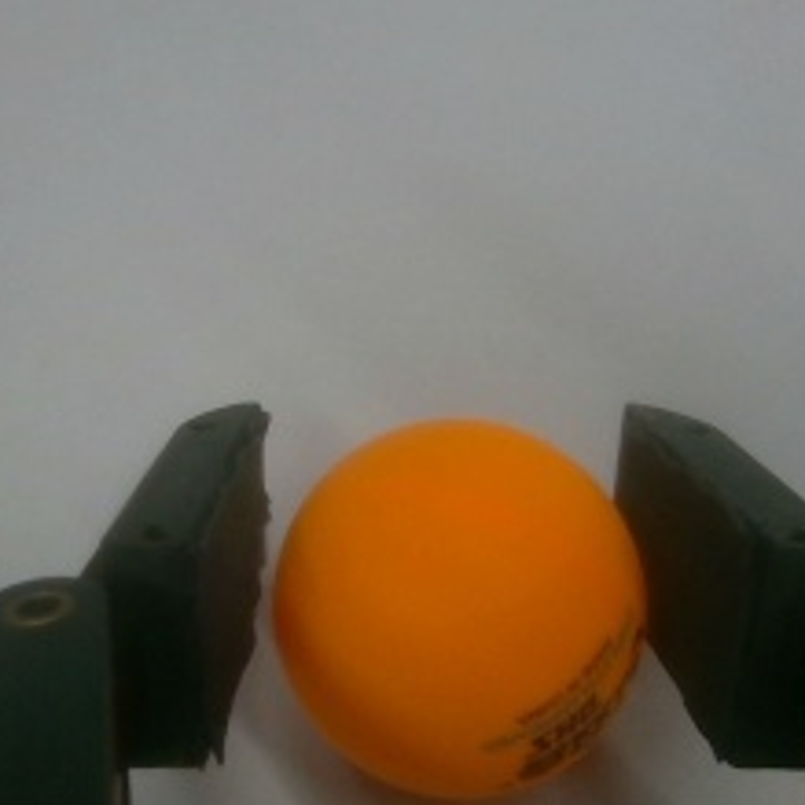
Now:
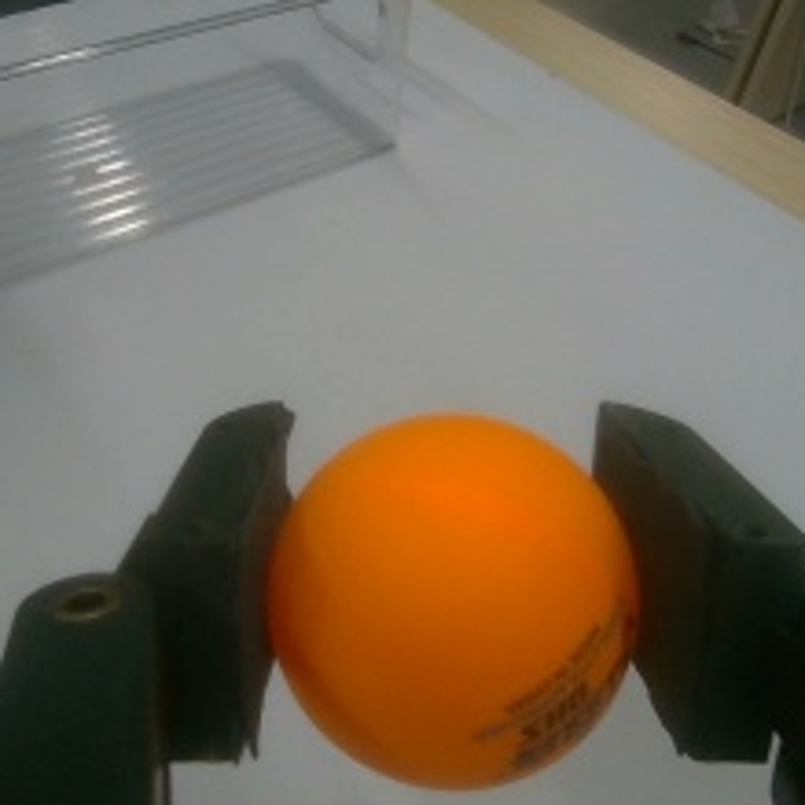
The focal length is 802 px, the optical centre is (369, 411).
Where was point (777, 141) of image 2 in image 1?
out of view
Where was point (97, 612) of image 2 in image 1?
on the gripper
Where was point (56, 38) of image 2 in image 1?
out of view
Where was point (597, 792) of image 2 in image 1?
[547, 259]
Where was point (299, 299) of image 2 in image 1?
out of view
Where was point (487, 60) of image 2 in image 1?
out of view
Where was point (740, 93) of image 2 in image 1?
out of view
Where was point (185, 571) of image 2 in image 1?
on the gripper
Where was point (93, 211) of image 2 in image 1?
out of view
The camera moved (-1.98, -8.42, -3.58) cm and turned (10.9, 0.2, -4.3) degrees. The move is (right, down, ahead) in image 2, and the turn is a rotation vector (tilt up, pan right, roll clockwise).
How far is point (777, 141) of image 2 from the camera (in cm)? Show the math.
In image 1: out of view, so can't triangulate
Depth by eye: about 41.8 cm
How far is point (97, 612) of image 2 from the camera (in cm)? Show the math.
In image 1: it moves with the camera, so can't triangulate
Depth by eye: about 6.6 cm
